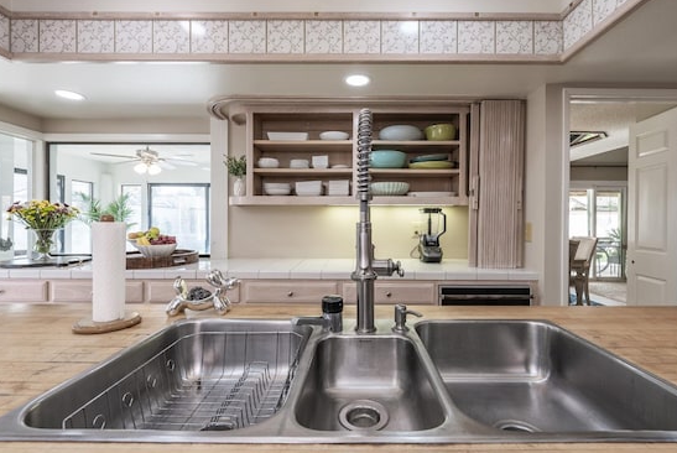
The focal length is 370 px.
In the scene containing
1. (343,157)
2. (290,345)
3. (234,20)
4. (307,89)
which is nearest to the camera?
(290,345)

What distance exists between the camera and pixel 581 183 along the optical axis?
7.40 m

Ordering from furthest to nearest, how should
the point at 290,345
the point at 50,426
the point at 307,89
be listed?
the point at 307,89
the point at 290,345
the point at 50,426

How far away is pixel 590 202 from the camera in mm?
7477

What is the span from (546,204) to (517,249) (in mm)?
395

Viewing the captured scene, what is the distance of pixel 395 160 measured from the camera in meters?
2.72

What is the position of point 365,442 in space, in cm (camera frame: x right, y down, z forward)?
(4, 30, 52)

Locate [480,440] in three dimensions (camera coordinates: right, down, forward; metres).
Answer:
(0.20, 0.31, 0.52)

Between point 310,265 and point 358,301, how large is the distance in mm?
1664

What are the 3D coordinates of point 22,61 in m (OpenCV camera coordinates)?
(-1.70, -0.89, 2.06)

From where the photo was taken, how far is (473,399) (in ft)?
3.44

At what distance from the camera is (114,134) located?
11.2 feet

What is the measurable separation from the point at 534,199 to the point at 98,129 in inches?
144

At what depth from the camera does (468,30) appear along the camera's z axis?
1986 mm

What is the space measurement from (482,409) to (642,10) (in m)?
1.71

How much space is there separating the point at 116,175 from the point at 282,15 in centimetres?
735

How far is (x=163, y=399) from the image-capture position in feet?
3.18

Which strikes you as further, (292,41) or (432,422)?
(292,41)

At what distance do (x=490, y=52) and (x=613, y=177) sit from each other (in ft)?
23.6

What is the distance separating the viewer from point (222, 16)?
1994 millimetres

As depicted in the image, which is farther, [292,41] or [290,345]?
[292,41]

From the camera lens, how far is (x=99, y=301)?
109cm

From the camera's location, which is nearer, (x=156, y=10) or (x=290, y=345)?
(x=290, y=345)
